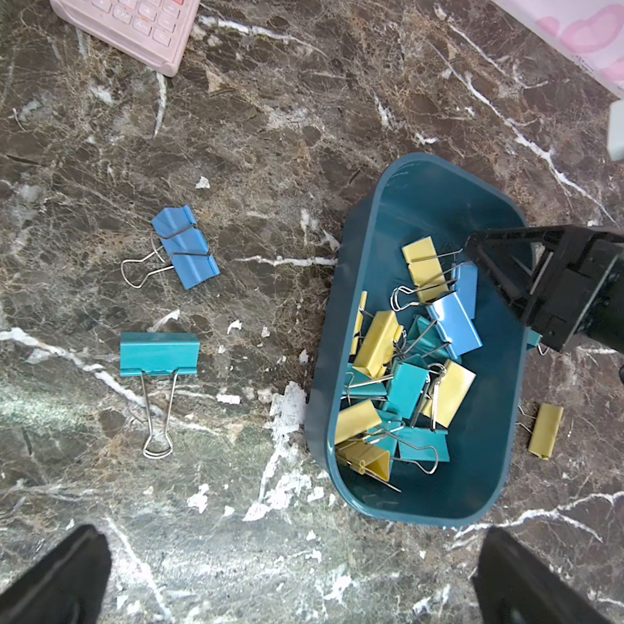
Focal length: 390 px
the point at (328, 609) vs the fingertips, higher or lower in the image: lower
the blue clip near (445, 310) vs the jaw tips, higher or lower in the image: higher
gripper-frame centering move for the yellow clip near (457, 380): 5.8 inches to the right; 4.0 inches down
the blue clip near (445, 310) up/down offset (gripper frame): 1.9 inches down
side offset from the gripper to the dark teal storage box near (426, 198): 4.6 inches to the right
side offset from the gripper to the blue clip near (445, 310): 5.3 inches to the right
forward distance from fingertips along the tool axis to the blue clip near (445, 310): 9.4 inches
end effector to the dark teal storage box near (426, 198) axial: 10.8 inches
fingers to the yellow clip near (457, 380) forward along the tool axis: 8.6 inches
